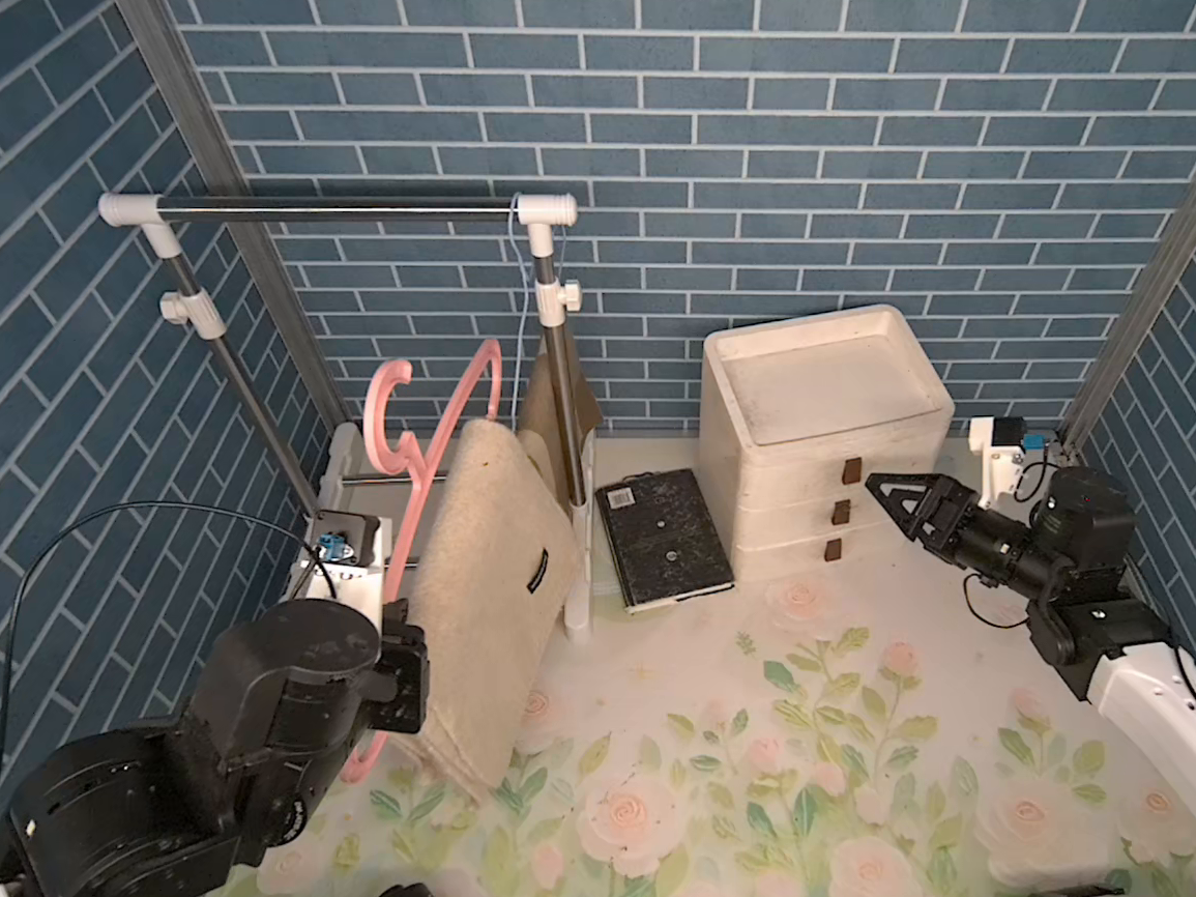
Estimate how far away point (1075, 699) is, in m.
0.594
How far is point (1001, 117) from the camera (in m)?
0.884
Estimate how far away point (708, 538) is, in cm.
108.2
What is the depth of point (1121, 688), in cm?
54.6
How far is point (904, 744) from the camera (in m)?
0.910
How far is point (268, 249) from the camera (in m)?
0.995
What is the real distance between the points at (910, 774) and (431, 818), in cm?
54.8
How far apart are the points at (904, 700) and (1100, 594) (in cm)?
37.3
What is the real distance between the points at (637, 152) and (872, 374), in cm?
40.0
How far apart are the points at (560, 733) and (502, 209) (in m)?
0.589
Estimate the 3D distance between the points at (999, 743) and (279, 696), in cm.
82.0
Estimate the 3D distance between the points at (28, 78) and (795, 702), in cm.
98.2
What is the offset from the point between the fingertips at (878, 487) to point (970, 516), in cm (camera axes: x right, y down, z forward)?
6.4, 2.8, -7.7
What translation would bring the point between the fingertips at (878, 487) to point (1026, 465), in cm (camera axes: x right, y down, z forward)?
12.1, -1.9, -6.2
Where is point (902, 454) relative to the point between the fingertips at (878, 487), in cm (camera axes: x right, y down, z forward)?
7.3, -4.4, 17.0
